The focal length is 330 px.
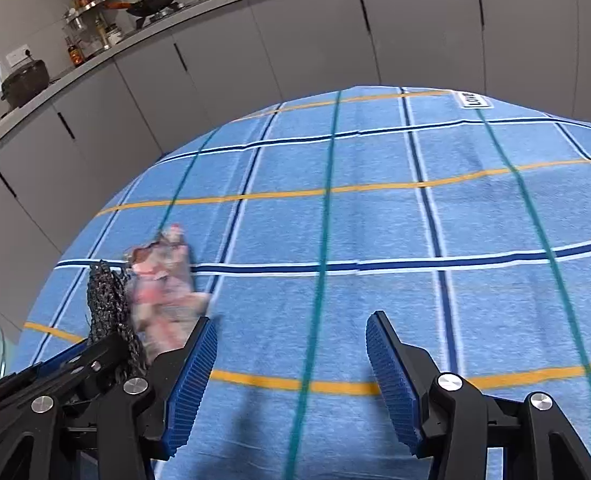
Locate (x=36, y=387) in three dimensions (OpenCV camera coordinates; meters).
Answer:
(-0.116, 0.067, 0.104)

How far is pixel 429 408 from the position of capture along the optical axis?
71mm

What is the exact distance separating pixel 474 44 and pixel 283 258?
1208mm

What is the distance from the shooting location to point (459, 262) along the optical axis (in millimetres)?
188

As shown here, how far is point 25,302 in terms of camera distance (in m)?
1.01

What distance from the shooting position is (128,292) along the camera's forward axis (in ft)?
0.65

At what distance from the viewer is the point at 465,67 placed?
1.01 m

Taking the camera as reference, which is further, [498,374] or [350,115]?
[350,115]

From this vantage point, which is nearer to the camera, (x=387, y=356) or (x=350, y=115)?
(x=387, y=356)

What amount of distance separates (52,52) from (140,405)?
7.636 feet

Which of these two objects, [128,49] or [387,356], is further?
[128,49]

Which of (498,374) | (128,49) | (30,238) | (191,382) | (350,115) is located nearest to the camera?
(191,382)

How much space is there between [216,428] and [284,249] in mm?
132

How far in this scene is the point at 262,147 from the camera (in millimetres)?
340

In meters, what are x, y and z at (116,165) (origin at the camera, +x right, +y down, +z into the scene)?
(-0.902, -0.375, 1.476)

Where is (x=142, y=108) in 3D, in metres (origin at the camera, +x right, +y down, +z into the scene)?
(-0.824, -0.712, 1.566)

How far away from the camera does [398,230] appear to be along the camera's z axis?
0.22 m

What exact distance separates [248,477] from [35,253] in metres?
1.41

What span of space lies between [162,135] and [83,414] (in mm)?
1869

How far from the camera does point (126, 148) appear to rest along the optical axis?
1.52 meters

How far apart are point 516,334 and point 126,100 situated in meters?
1.84

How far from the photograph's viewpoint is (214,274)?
0.24m

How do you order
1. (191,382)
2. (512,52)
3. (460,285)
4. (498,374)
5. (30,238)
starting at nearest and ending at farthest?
(191,382), (498,374), (460,285), (512,52), (30,238)
